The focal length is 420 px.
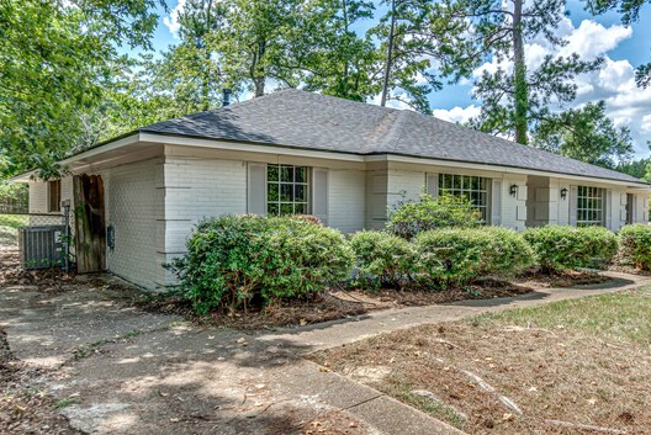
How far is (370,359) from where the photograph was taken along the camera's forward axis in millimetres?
4285

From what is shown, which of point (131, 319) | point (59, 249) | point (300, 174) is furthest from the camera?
point (59, 249)

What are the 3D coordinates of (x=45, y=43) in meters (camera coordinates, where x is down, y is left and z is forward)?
(-3.39, 5.46, 8.43)

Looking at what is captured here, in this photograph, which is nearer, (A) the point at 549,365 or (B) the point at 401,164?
(A) the point at 549,365

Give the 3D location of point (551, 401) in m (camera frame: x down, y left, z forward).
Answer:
(1.50, -1.85, 3.36)

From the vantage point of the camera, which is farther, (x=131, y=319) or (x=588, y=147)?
(x=588, y=147)

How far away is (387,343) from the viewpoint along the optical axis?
15.7 ft

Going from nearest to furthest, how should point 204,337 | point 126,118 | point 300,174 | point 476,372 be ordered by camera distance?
point 476,372 → point 204,337 → point 300,174 → point 126,118

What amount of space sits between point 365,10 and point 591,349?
22.1 m

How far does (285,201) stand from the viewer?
359 inches

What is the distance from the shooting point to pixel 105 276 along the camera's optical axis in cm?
1011

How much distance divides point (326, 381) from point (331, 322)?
2164 mm

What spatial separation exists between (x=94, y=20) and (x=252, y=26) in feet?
33.1

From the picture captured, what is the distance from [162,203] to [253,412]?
5292 millimetres

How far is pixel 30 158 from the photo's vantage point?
376 inches

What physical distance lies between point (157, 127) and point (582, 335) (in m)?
7.10

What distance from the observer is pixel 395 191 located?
9.93 metres

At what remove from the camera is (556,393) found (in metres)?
3.50

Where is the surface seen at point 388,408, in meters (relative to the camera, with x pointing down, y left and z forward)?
(1.44, -0.48, 3.15)

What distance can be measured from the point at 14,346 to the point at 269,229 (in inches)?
131

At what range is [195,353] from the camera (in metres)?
4.55

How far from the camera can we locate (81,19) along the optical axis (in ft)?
37.3

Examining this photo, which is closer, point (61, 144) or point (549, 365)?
point (549, 365)
